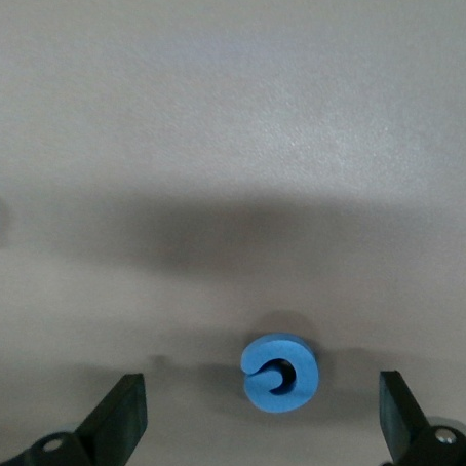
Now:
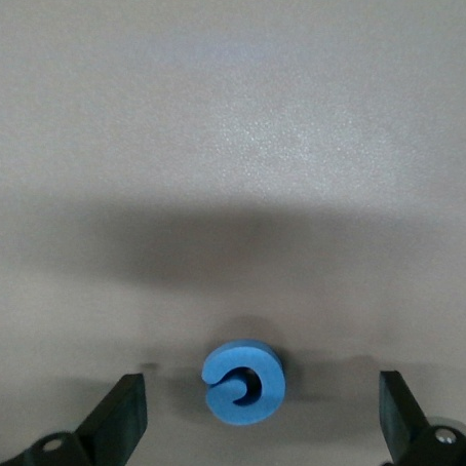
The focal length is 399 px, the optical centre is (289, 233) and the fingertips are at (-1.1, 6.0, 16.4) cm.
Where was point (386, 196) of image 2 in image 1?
[393, 190]
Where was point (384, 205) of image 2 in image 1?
[391, 199]
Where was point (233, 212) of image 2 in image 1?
[246, 203]
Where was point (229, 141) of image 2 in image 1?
[240, 134]
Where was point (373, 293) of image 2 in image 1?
[385, 287]
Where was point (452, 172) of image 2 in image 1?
[457, 169]
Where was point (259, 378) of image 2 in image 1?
[294, 369]
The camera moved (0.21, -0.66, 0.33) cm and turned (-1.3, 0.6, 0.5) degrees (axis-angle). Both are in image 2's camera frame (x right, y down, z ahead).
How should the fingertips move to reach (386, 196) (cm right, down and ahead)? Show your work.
Match in image 1: (393, 190)
Lens distortion: small
With the camera's turn undone = (393, 190) rotated by (1.3, -0.6, -0.5) degrees = (388, 180)
Disparity in y = 180 - 196 = -16 px
Pixels from centre = 180 - 233 = -53 px
Depth = (focal length · move down - pixels from centre · move ahead) / disparity = (399 · (-0.66) - (-53) · 0.33) / (-16) = (-263.34 - (-17.49)) / (-16) = -245.85 / (-16) = 15.4 cm
Right of the camera = (x - centre x) · depth / focal length = (386 - 289) · 15.4 / 399 = 3.7 cm
Down from the camera = (y - centre y) · depth / focal length = (196 - 233) · 15.4 / 399 = -1.4 cm
From the fingertips = (right, down, depth) - fingertips = (3.7, -1.4, 15.4) - (-1.1, 6.0, 16.4) = (4.8, -7.4, -1.0) cm
If I closed now, would that point be between the fingertips? no
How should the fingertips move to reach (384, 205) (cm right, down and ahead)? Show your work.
Match in image 1: (391, 199)
Lens distortion: small
With the camera's turn undone = (391, 199) rotated by (1.3, -0.6, -0.5) degrees = (386, 189)
Disparity in y = 189 - 205 = -16 px
Pixels from centre = 189 - 233 = -44 px
Depth = (focal length · move down - pixels from centre · move ahead) / disparity = (399 · (-0.66) - (-44) · 0.33) / (-16) = (-263.34 - (-14.52)) / (-16) = -248.82 / (-16) = 15.6 cm
Right of the camera = (x - centre x) · depth / focal length = (384 - 289) · 15.6 / 399 = 3.7 cm
Down from the camera = (y - centre y) · depth / focal length = (205 - 233) · 15.6 / 399 = -1.1 cm
From the fingertips = (right, down, depth) - fingertips = (3.7, -1.1, 15.6) - (-1.1, 6.0, 16.4) = (4.8, -7.1, -0.8) cm
If I closed now, would that point be between the fingertips? no
